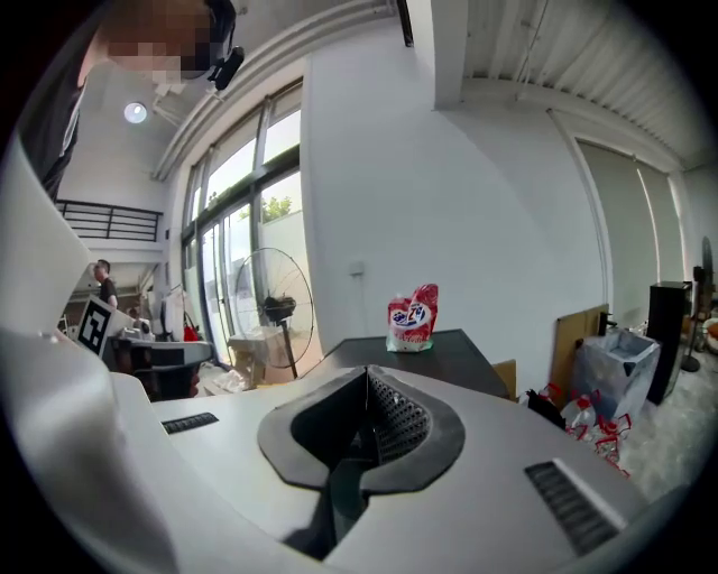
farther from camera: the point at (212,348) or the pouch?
the point at (212,348)
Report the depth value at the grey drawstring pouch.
can't see any grey drawstring pouch
